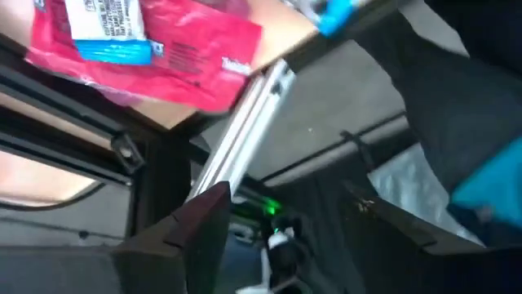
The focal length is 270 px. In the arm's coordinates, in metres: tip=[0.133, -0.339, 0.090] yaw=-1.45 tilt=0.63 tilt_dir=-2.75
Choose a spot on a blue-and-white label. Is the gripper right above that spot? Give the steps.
Blue-and-white label: at (143, 49)
Spot straight below the gripper: (250, 59)
Offset right in the image ≈ -0.056 m
Offset up in the image ≈ 0.022 m
Image right, in the arm's axes = (cos(yaw), sin(yaw)) = (cos(-1.45), sin(-1.45)) = (0.121, -0.993)
Image up, in the arm's axes = (-sin(yaw), cos(yaw)) = (0.993, 0.121)
Move = offset right × image right + offset up × image up = -0.056 × (0.121, -0.993) + 0.022 × (0.993, 0.121) = (0.015, 0.058) m
New position = tip + move = (0.133, -0.339) + (0.015, 0.058) = (0.148, -0.281) m
Length of the move = √(0.015² + 0.058²) = 0.060 m
Lined up (within 0.02 m)? 0.060 ≥ 0.02, so no
